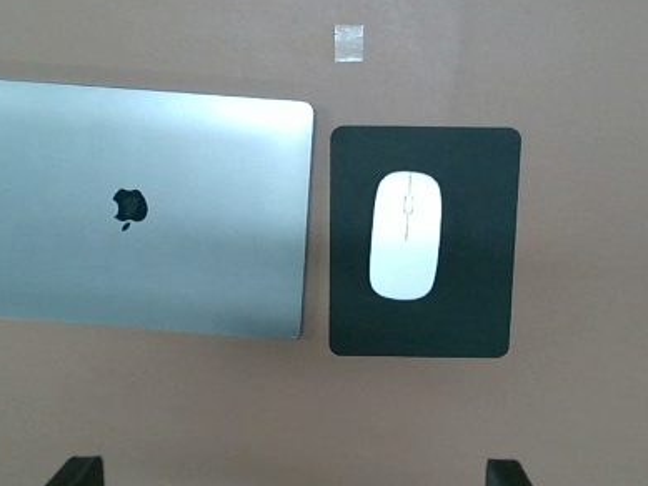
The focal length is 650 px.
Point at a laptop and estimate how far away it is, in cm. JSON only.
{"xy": [125, 207], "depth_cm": 56.4}
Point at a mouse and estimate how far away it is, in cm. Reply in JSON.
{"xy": [407, 207], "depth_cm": 56.6}
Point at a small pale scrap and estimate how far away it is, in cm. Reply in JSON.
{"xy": [348, 32], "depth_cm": 54.2}
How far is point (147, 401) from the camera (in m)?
0.603
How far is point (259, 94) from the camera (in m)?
0.553
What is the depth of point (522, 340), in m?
0.585
